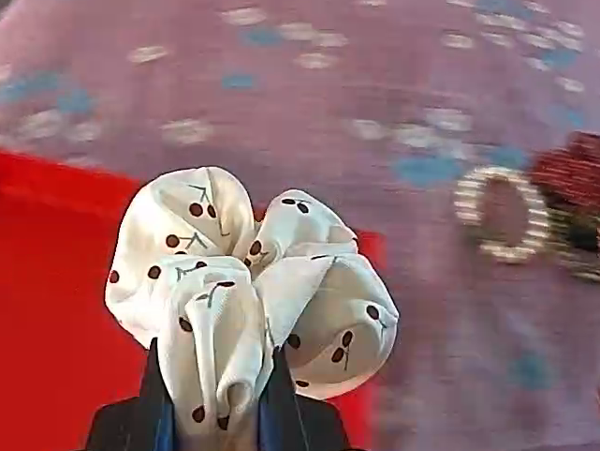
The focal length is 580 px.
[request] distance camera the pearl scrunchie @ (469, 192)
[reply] The distance between the lens and the pearl scrunchie @ (469, 192) is 34.1 centimeters.
